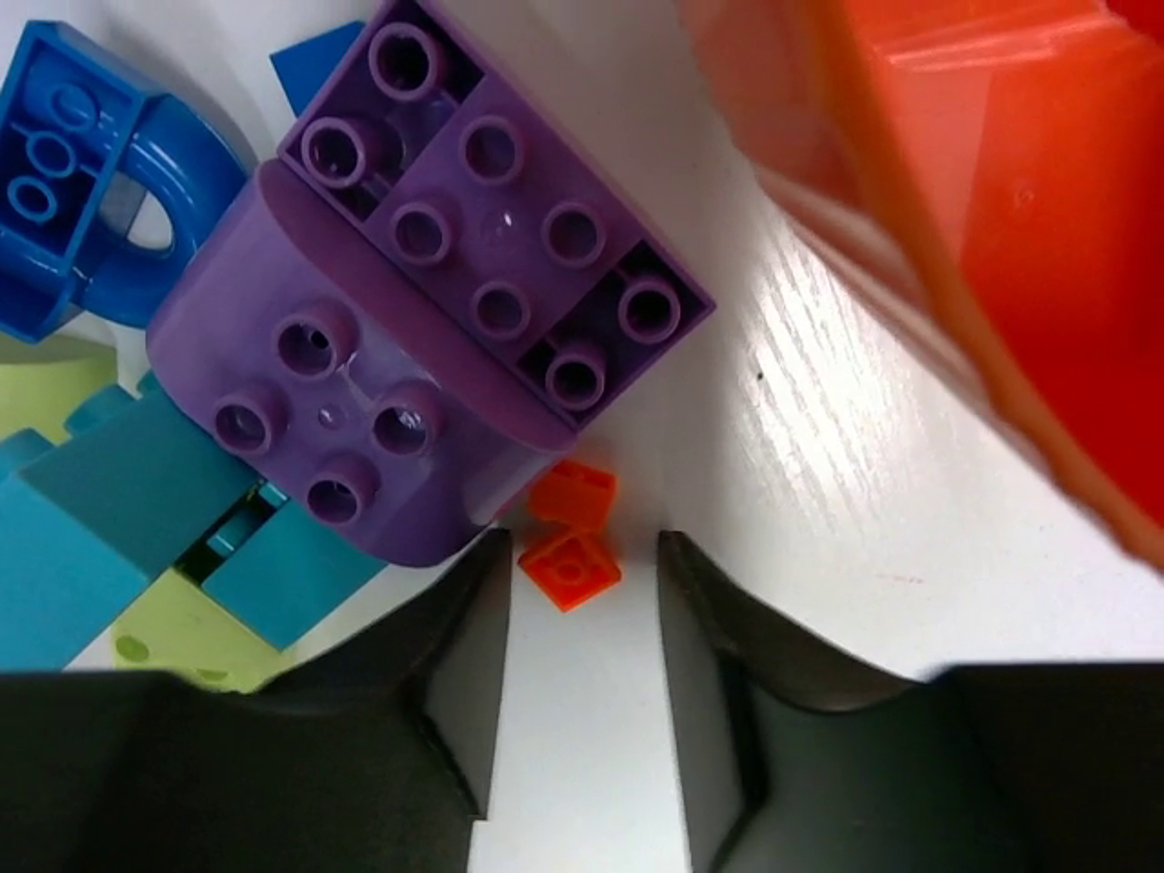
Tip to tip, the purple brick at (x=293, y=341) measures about 0.056 meters.
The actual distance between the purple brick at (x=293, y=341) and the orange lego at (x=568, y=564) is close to 0.076 meters.
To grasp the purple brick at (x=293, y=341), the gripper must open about 0.035 meters.
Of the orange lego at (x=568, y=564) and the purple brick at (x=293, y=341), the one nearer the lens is the purple brick.
